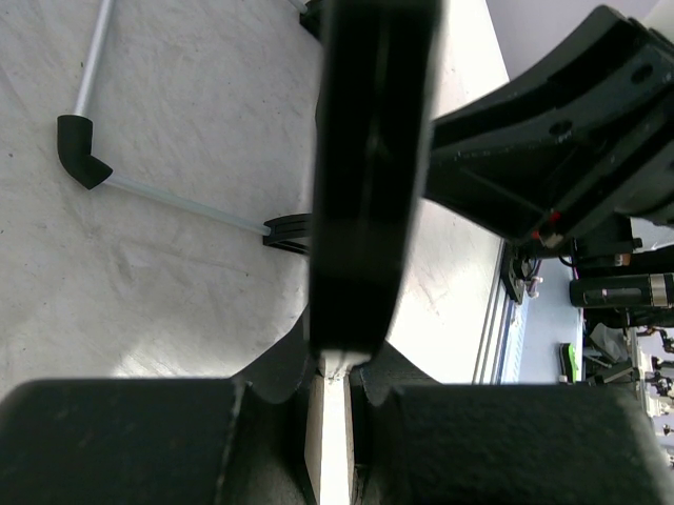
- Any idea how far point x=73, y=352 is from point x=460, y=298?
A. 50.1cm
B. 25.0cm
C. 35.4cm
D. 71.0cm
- C.
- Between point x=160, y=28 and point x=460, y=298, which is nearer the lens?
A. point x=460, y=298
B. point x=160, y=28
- B.
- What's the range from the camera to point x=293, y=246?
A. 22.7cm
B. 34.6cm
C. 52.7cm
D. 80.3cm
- A.
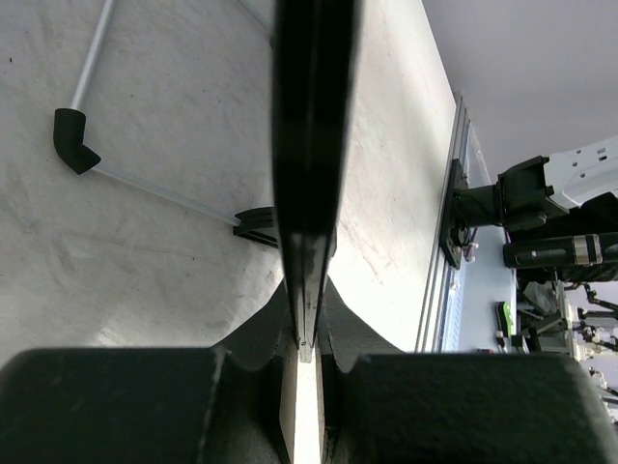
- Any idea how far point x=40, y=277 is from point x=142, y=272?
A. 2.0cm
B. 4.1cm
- B.
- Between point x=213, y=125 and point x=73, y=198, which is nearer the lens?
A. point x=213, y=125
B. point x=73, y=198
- B.
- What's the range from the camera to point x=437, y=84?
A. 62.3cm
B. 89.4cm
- A.
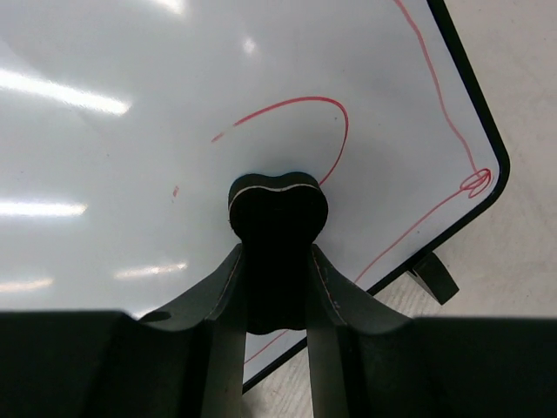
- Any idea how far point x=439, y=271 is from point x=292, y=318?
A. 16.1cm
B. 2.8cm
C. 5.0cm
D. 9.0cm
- D.
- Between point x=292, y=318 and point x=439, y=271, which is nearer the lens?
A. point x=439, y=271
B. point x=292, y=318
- B.
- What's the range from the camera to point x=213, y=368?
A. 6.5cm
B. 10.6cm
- A.
